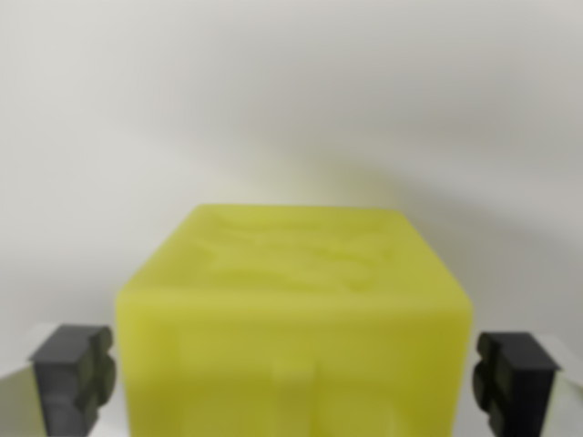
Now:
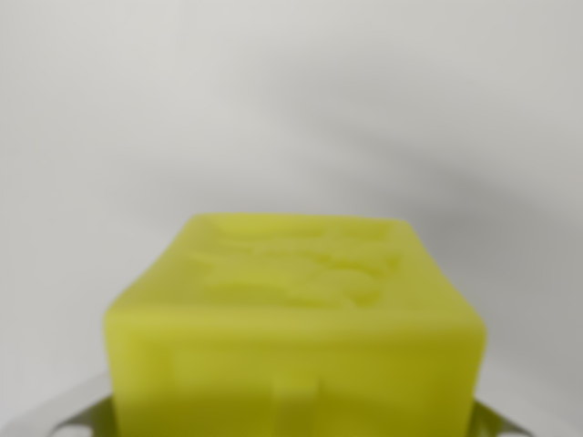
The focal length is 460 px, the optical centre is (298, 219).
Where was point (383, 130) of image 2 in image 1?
[506, 193]
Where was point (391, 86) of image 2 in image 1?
[532, 86]
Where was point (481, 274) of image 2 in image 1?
out of view
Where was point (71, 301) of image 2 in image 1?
out of view
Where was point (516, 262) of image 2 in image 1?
out of view
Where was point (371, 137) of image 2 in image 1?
[474, 208]
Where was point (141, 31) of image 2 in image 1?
out of view
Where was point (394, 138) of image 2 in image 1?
[530, 212]
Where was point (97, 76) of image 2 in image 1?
out of view
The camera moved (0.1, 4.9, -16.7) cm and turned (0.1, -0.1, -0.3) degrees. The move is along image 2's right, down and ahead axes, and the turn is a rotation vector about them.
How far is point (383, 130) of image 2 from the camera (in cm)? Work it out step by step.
Match in image 1: (506, 193)
Lens distortion: small
Corrected for the turn = (506, 193) rotated by (-0.1, 0.1, 0.3) degrees = (507, 195)
Disparity in x = 507 - 383 = 124 px
Pixels from centre = 507 - 298 = 209 px
Depth = (focal length * move right - pixels from centre * move ahead) / disparity = (460 * 0.1 - 209 * (-16.7)) / 124 = (46 - (-3490.3)) / 124 = 3536.3 / 124 = 28.5 cm
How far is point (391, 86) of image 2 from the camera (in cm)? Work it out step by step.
Match in image 1: (532, 86)
Lens distortion: small
Corrected for the turn = (532, 86) rotated by (-0.1, 0.1, 0.3) degrees = (534, 88)
Disparity in x = 534 - 391 = 143 px
Pixels from centre = 534 - 298 = 236 px
Depth = (focal length * move right - pixels from centre * move ahead) / disparity = (460 * 0.1 - 236 * (-16.7)) / 143 = (46 - (-3941.2)) / 143 = 3987.2 / 143 = 27.9 cm
